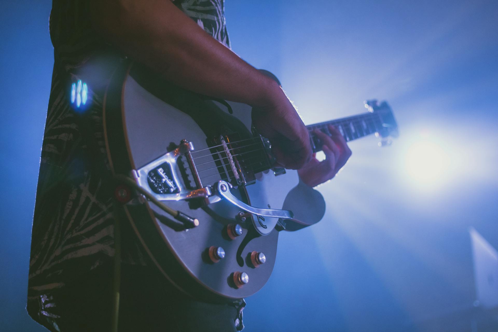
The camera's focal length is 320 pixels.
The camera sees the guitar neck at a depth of 101.3 centimeters.
